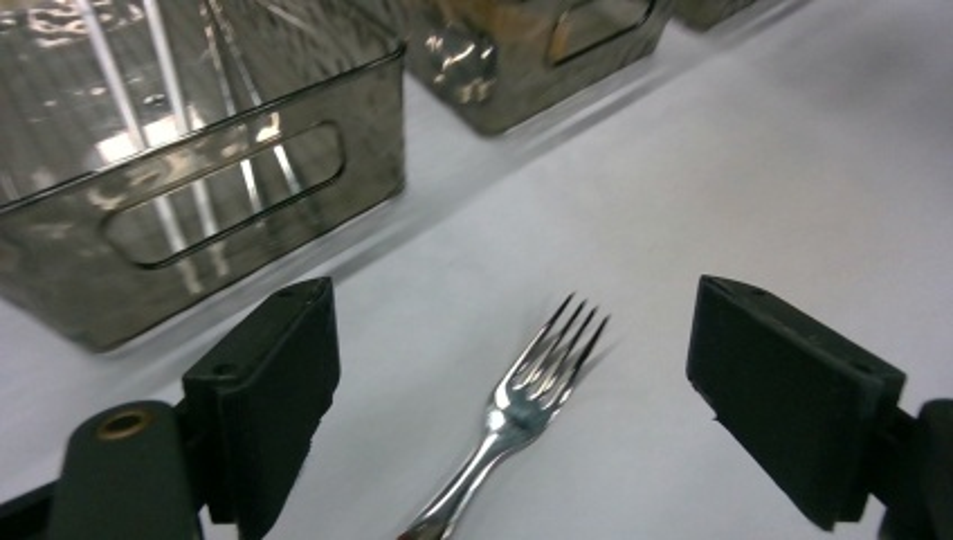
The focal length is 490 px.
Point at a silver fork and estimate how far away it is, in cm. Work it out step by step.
Location: (529, 394)
Opposite edges: (485, 413), (526, 445)
Apparent size = √((526 − 485)² + (445 − 413)²) = 52 px
Real size ≈ 1.9 cm
Distance from the camera = focal length × real size ÷ apparent size = 490 × 1.9 ÷ 52 = 17.9 cm
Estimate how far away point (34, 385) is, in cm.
17.8
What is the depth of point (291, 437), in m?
0.077
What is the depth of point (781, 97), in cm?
30.2
